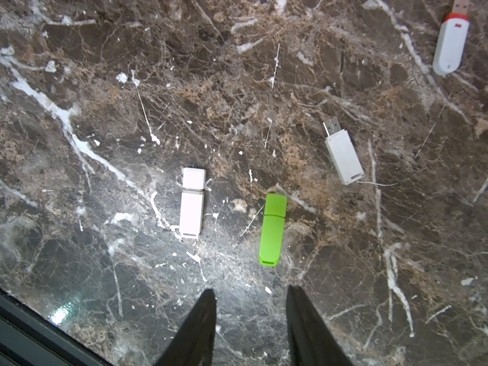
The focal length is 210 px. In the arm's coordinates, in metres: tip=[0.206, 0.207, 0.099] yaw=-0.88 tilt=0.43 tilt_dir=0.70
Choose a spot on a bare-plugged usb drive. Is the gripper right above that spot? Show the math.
Bare-plugged usb drive: pixel (341, 149)
Where the gripper would land: (253, 237)
Gap right in the image ≈ 0.074 m
Gap up in the image ≈ 0.074 m
Image right, in the arm's axes = (cos(yaw), sin(yaw)) = (cos(-0.88), sin(-0.88)) = (0.637, -0.771)
Image up, in the arm's axes = (-sin(yaw), cos(yaw)) = (0.771, 0.637)
Move = gap right × image right + gap up × image up = 0.074 × (0.637, -0.771) + 0.074 × (0.771, 0.637) = (0.104, -0.010) m
Goal = tip + move = (0.206, 0.207) + (0.104, -0.010) = (0.310, 0.197) m
Length of the move = √(0.104² + (-0.010)²) = 0.104 m
Lined up (within 0.02 m)? 0.104 ≥ 0.02, so no
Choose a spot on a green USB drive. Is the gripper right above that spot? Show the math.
Green USB drive: pixel (274, 214)
Where the gripper would land: (253, 237)
Gap right in the image ≈ 0.018 m
Gap up in the image ≈ 0.022 m
Image right, in the arm's axes = (cos(yaw), sin(yaw)) = (cos(-0.88), sin(-0.88)) = (0.637, -0.771)
Image up, in the arm's axes = (-sin(yaw), cos(yaw)) = (0.771, 0.637)
Move = gap right × image right + gap up × image up = 0.018 × (0.637, -0.771) + 0.022 × (0.771, 0.637) = (0.028, 0.000) m
Goal = tip + move = (0.206, 0.207) + (0.028, 0.000) = (0.234, 0.207) m
Length of the move = √(0.028² + 0.000²) = 0.028 m
Lined up (within 0.02 m)? 0.028 ≥ 0.02, so no
